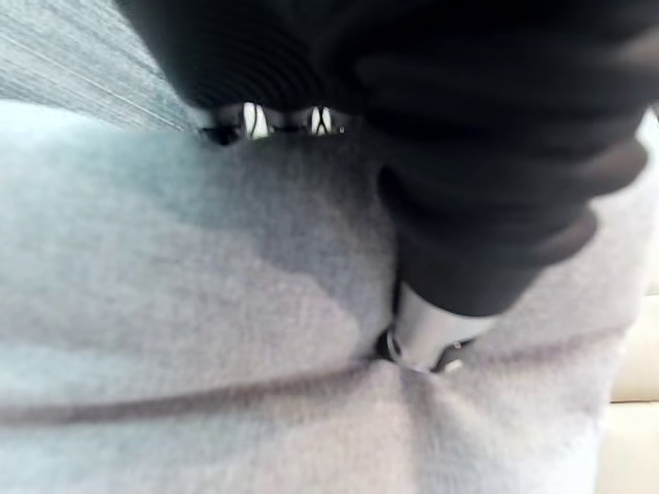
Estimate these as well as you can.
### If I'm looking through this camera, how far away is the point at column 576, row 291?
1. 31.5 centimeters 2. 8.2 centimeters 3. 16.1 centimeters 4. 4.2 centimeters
2

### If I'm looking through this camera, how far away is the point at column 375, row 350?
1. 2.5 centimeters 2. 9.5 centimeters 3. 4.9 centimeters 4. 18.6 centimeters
2

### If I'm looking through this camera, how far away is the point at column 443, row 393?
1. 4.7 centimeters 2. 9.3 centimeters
2

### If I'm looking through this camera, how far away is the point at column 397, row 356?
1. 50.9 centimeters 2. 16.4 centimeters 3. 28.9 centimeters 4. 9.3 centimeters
4

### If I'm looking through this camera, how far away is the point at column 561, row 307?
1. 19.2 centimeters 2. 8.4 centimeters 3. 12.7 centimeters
2

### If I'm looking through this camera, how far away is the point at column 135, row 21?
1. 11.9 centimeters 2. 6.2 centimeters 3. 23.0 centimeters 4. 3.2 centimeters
2

